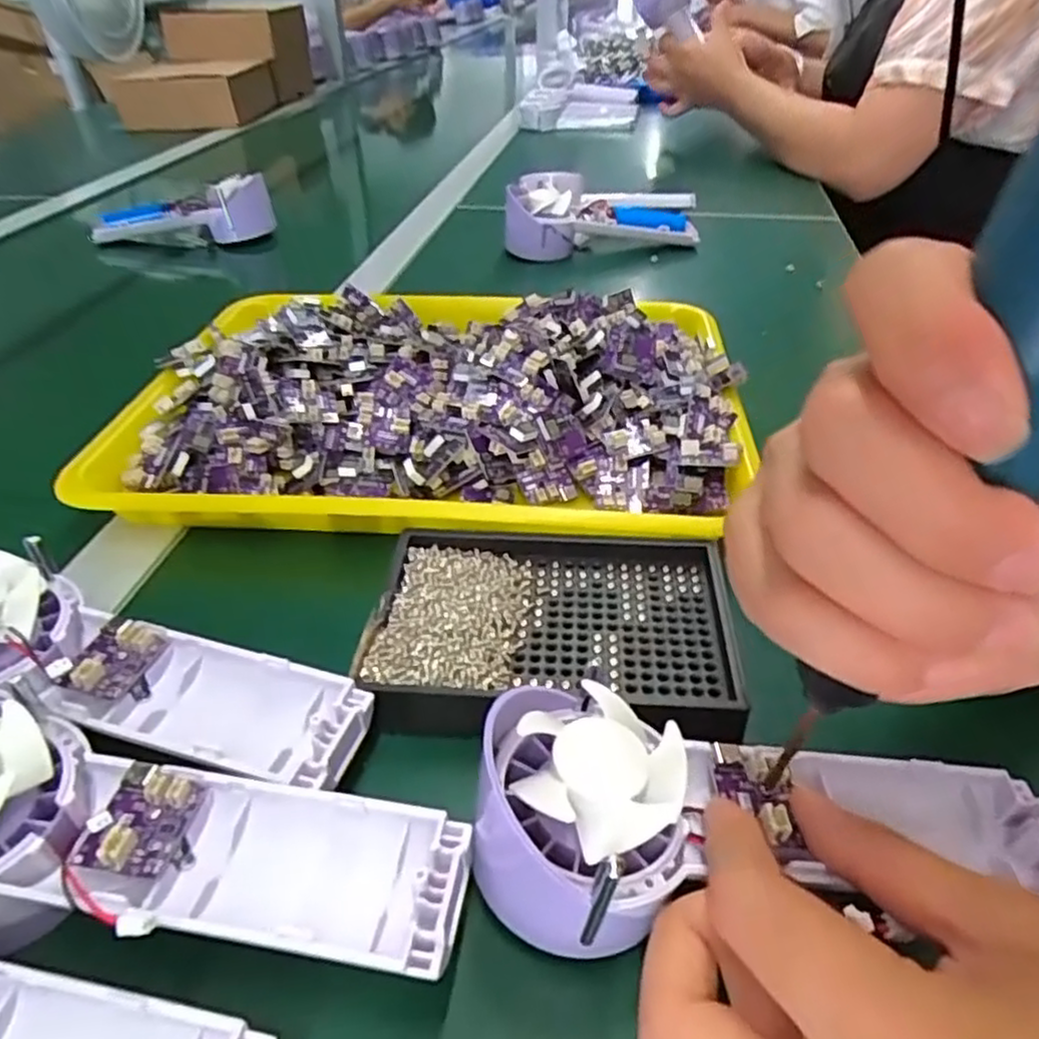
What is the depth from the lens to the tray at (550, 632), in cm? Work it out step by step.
Opposite edges: (354, 654), (739, 663)
True size parallel to the image plane ≈ 15.2 cm
Apparent size = √((739 - 354)² + (663 - 654)²) = 385 px
Focal length ≈ 730 px
Distance = focal length · true size / apparent size = 730 · 15.2 / 385 = 28.8 cm
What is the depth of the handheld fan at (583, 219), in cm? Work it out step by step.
Opposite edges: (504, 226), (696, 227)
True size parallel to the image plane ≈ 18.1 cm
Apparent size = √((696 - 504)² + (227 - 226)²) = 192 px
Distance = focal length · true size / apparent size = 730 · 18.1 / 192 = 68.8 cm
